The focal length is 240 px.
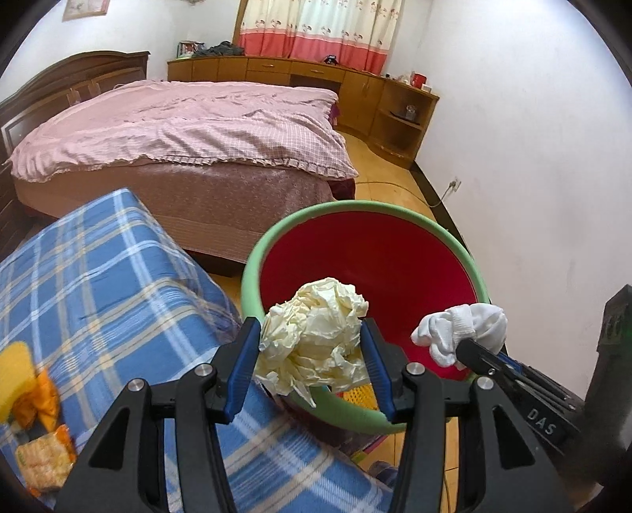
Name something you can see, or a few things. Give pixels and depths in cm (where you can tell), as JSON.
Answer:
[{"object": "white cloth", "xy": [462, 328], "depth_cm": 15.0}, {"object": "pink bed", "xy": [178, 130], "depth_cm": 59.0}, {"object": "yellow sponge", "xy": [16, 371]}, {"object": "blue plaid cloth", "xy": [99, 276]}, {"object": "crumpled cream paper ball", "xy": [316, 336], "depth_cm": 11.1}]

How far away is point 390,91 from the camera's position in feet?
6.193

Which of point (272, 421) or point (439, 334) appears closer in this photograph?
point (272, 421)

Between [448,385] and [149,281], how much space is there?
0.229 meters

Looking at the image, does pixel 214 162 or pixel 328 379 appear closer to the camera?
pixel 328 379

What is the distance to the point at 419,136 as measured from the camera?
1.870m

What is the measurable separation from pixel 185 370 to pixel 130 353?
0.050 meters

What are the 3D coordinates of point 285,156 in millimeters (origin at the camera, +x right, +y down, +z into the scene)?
(-69, -266, 573)

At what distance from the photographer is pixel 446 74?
1.368 m

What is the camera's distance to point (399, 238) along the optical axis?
0.291 m

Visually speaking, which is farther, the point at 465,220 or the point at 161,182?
the point at 465,220

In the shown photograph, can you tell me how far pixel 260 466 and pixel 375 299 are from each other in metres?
0.283

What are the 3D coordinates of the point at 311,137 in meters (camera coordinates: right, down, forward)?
(-0.006, -0.337, 0.603)

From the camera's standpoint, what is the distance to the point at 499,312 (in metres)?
0.137

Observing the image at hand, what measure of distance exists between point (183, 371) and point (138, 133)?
85.2cm

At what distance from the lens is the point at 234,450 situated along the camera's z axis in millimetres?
112

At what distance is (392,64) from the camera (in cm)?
214.7

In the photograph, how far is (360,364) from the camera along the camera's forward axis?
11.3 centimetres
